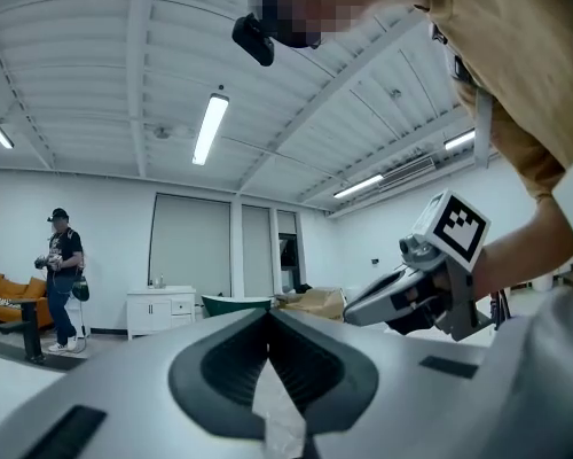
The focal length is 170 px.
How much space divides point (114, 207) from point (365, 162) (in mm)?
4640

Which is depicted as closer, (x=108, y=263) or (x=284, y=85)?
(x=284, y=85)

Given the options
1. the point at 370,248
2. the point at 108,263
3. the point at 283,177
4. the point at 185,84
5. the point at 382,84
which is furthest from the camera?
the point at 370,248

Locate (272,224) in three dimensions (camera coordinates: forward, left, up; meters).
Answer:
(4.115, 0.337, 0.123)

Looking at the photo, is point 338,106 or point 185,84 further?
point 338,106

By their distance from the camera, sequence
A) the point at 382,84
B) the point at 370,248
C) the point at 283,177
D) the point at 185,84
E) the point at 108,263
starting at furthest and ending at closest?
the point at 370,248
the point at 283,177
the point at 108,263
the point at 382,84
the point at 185,84

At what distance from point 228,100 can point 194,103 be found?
592 millimetres

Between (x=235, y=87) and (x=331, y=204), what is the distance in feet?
13.595

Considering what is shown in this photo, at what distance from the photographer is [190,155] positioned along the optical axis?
238.9cm

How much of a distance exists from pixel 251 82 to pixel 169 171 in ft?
7.293

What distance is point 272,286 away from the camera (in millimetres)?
3818

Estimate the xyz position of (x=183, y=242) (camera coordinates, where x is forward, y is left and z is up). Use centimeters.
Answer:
(289.8, 190.7, -25.6)

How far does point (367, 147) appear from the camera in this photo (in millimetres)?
2755

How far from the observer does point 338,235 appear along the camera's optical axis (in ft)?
17.342

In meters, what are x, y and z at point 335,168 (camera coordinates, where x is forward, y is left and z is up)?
(3.330, -0.985, 1.213)

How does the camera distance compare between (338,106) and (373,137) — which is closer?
(338,106)

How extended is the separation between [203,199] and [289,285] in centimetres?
290.9

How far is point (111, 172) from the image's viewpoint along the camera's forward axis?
2.040 metres

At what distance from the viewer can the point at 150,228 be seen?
8.274 ft

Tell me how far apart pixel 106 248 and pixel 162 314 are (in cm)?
150.6

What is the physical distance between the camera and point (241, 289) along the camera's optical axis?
10.721ft

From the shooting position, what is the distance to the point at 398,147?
99.88 inches

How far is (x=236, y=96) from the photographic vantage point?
1596mm
